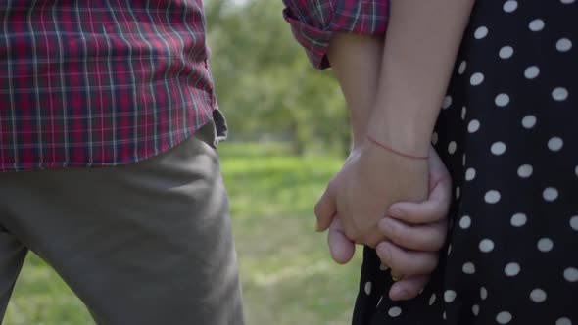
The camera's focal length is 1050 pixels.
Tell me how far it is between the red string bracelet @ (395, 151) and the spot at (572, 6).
19.8 centimeters
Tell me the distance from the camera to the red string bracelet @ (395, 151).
94.4 centimeters
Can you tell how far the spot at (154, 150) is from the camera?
103.3 centimeters
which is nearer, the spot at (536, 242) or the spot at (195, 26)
The spot at (536, 242)
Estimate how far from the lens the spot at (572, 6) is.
90.5 centimeters
